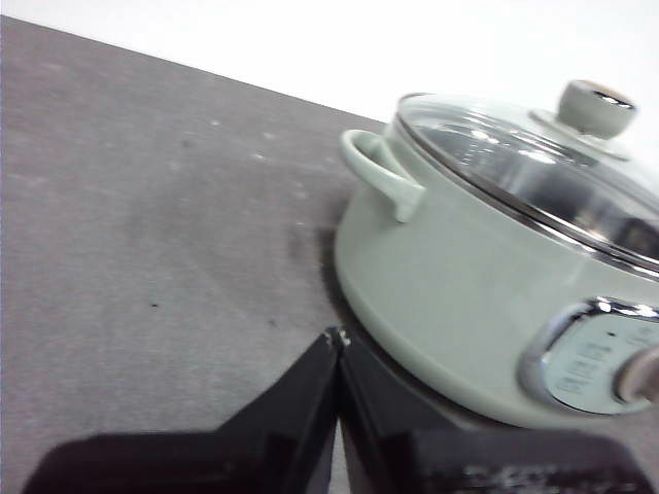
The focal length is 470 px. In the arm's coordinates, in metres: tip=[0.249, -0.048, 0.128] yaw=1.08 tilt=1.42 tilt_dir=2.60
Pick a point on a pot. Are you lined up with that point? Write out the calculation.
Pot: at (497, 237)
Where the gripper would land, going straight down: below the picture
Offset right in the picture ≈ 0.084 m
Offset up in the picture ≈ 0.106 m
Picture right, in the arm's axes = (cos(yaw), sin(yaw)) = (cos(1.08), sin(1.08)) = (0.471, 0.882)
Picture up, in the arm's axes = (-sin(yaw), cos(yaw)) = (-0.882, 0.471)
Move = offset right × picture right + offset up × picture up = 0.084 × (0.471, 0.882) + 0.106 × (-0.882, 0.471) = (-0.054, 0.124) m
Goal = tip + move = (0.249, -0.048) + (-0.054, 0.124) = (0.195, 0.076) m
Length of the move = √((-0.054)² + 0.124²) = 0.135 m
Lined up (within 0.02 m)? 0.135 ≥ 0.02, so no
